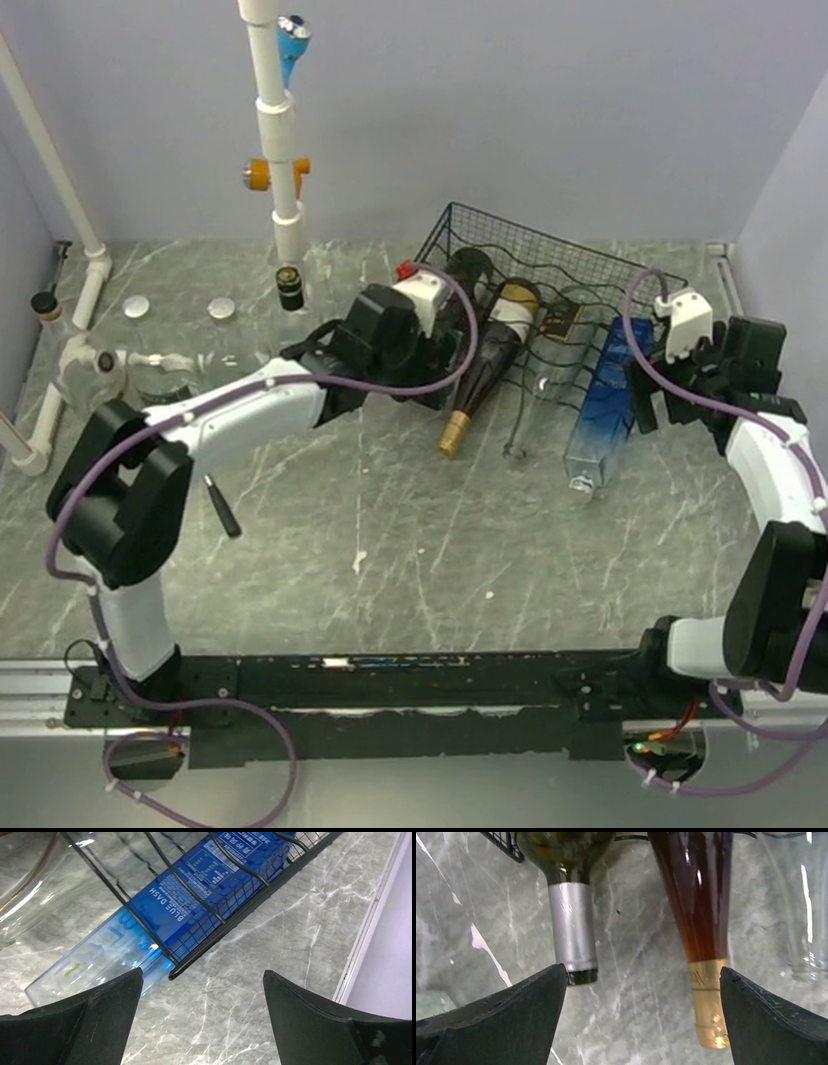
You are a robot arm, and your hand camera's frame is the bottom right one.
From where the picture was taken, the dark green wine bottle located at (571, 929) is about 201 millimetres away.
The z-distance from the camera to the amber wine bottle located at (695, 895) is 200 millimetres.
Looking through the camera, the surface at (502, 1059) is about 94 millimetres away.
As the crow flies, the surface at (617, 888) to the amber wine bottle located at (695, 895) is 83 millimetres.
The camera depth at the surface at (464, 1064) is 76 millimetres.
The estimated depth of the surface at (615, 911) from the camera is 262 millimetres.
